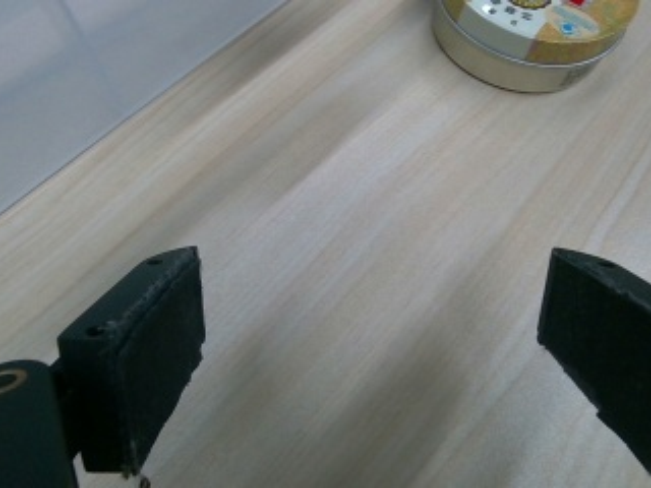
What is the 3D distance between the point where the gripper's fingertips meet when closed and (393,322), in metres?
0.024

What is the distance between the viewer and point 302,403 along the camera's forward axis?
0.396 ft

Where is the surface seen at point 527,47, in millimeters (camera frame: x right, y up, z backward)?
(67, 65, -145)

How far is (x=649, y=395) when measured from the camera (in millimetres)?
68

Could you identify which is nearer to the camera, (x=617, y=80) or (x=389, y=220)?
(x=389, y=220)

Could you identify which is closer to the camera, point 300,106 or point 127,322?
point 127,322

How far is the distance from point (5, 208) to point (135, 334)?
4.15 inches

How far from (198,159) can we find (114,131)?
3.2cm

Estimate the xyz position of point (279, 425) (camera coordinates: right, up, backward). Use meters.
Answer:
(-0.012, -0.049, -0.118)

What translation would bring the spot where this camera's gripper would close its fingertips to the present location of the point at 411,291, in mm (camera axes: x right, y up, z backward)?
(15, -7, -20)

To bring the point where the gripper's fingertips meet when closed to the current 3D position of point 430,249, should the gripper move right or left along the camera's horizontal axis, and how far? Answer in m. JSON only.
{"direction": "right", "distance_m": 0.021}

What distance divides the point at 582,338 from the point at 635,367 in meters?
0.012

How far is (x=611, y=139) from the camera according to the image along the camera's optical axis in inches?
6.22

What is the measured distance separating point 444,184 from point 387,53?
0.060 metres

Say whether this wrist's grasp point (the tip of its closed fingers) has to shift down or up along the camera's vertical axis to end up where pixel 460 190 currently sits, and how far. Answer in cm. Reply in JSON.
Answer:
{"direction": "up", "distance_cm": 2.6}

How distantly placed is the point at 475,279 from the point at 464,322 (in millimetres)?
14

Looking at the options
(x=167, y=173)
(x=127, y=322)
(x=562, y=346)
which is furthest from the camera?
(x=167, y=173)

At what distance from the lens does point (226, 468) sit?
0.375 feet

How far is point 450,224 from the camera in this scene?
0.143 m

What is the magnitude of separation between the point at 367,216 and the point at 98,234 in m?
0.084

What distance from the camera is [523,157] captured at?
0.154m

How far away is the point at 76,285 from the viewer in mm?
132

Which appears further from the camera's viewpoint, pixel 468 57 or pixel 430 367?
pixel 468 57

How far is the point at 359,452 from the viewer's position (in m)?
0.116

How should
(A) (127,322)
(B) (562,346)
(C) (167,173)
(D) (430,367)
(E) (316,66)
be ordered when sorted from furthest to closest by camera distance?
(E) (316,66)
(C) (167,173)
(D) (430,367)
(B) (562,346)
(A) (127,322)

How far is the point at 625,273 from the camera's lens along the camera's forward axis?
0.080 m

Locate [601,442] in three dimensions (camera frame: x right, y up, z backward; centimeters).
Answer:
(7.5, -5.4, -11.8)
